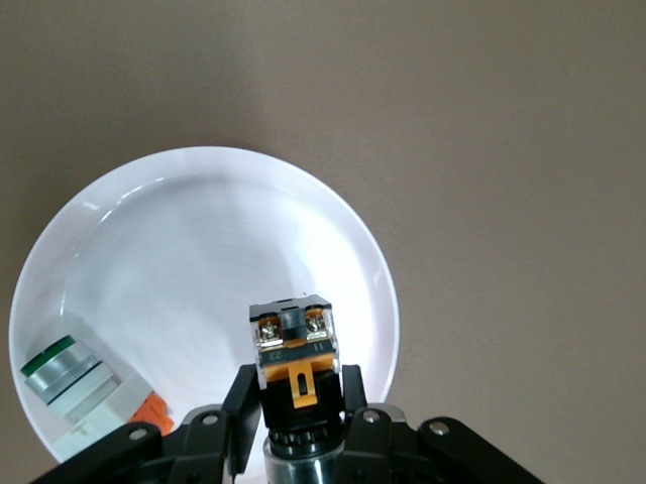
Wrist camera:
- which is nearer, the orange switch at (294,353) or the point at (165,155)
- The orange switch at (294,353).
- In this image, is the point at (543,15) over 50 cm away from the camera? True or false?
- False.
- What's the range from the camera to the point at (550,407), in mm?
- Estimated at 234 mm.
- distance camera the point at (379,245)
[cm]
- The camera is 21.5 cm from the point at (379,245).
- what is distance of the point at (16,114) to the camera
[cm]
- About 18.8 cm from the camera.
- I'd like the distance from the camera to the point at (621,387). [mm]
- About 240 mm.
